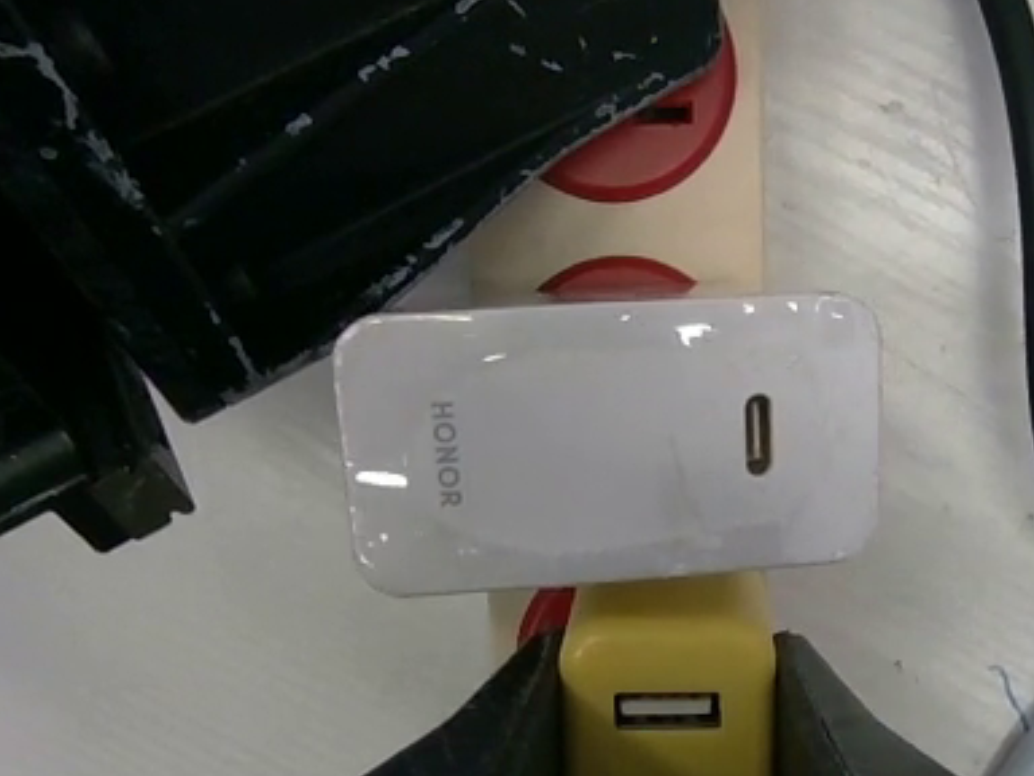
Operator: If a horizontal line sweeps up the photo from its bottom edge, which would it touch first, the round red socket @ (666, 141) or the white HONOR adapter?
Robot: the white HONOR adapter
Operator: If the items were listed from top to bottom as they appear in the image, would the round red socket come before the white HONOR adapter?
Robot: yes
